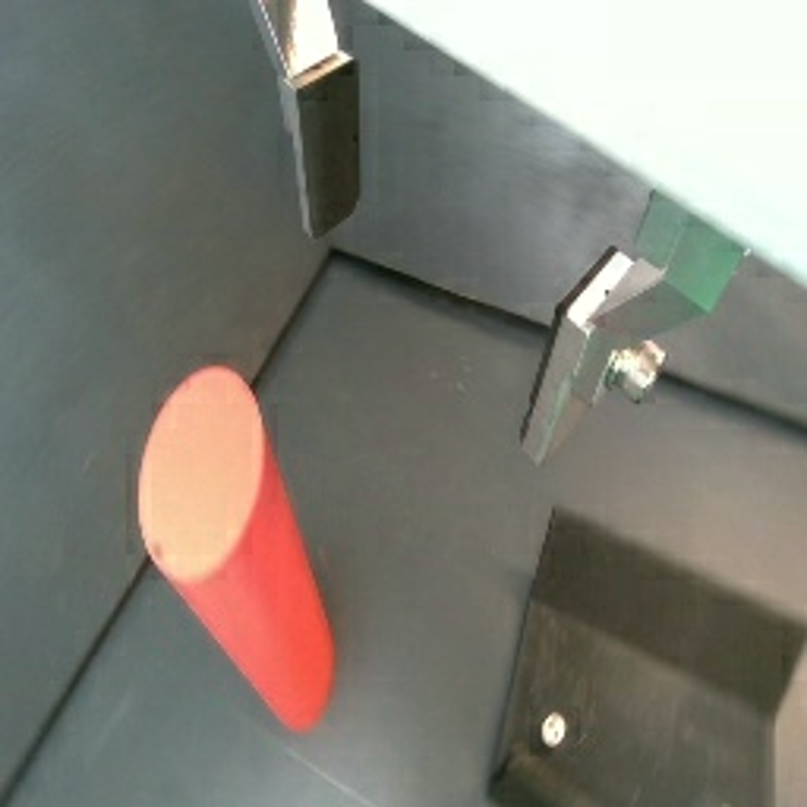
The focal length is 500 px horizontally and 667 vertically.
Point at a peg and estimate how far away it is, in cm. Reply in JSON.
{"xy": [234, 553], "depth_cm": 13.1}
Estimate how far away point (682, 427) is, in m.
0.319
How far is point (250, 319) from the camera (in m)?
0.344
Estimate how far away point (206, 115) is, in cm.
33.7
